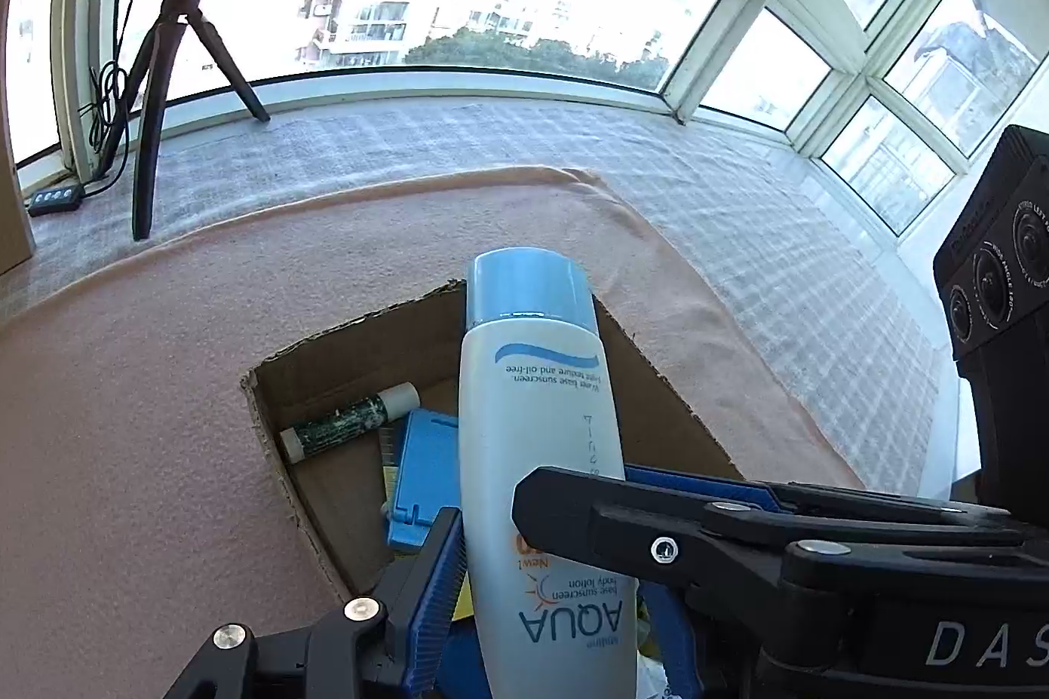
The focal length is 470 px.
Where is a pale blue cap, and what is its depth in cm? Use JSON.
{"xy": [510, 283], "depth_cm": 12.9}
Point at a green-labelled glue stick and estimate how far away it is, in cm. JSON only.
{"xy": [305, 440], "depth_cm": 18.3}
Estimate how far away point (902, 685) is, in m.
0.034
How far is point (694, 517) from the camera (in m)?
0.077
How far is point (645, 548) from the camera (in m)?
0.077
